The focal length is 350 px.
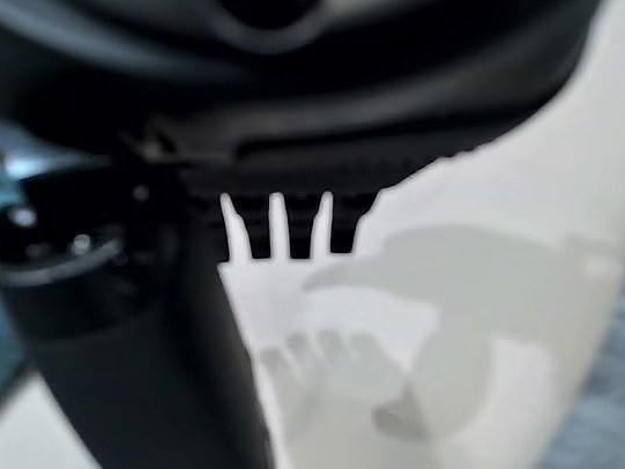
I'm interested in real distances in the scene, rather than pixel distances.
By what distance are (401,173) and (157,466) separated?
0.309 ft

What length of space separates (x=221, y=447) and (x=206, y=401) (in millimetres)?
19

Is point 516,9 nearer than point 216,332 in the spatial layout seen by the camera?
Yes

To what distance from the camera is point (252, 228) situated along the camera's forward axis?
13.5 centimetres

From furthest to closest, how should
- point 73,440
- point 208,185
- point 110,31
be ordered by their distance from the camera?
point 73,440 → point 208,185 → point 110,31

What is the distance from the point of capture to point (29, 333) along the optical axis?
6.4 cm

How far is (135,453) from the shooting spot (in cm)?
8.2

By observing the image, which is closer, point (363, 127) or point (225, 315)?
point (363, 127)

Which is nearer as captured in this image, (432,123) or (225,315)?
(432,123)

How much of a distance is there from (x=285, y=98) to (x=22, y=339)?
69 millimetres

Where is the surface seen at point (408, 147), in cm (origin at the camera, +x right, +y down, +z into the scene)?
(1.8, -1.6, 6.7)

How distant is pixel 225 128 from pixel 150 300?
3.6cm

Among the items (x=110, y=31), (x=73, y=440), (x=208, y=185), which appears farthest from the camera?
(x=73, y=440)

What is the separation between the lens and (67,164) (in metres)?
0.061

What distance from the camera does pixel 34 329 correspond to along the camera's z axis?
0.206ft

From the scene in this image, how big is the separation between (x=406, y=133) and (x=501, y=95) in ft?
0.049

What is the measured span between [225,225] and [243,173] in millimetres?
50

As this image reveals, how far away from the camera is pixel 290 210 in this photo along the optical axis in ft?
0.423

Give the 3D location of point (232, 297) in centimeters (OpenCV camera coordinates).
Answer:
(-5.8, 4.6, 24.8)

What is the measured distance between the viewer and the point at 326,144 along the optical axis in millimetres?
65

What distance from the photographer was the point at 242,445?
0.095 m

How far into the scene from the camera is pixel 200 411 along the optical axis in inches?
3.18

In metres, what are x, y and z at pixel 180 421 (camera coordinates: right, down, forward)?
(-0.032, 0.045, 0.079)
